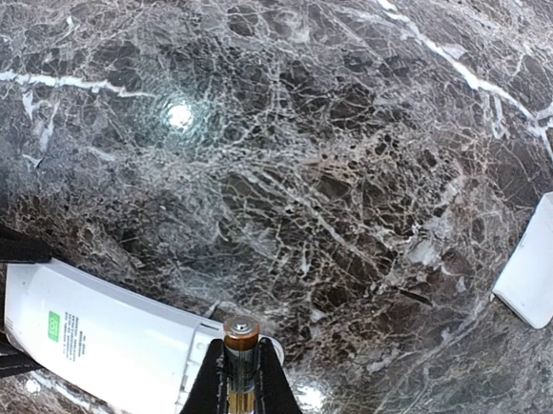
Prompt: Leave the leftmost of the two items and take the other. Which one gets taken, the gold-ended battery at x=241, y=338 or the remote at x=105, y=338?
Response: the gold-ended battery

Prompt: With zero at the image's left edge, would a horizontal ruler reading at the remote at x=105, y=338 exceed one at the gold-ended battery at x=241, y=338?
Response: no

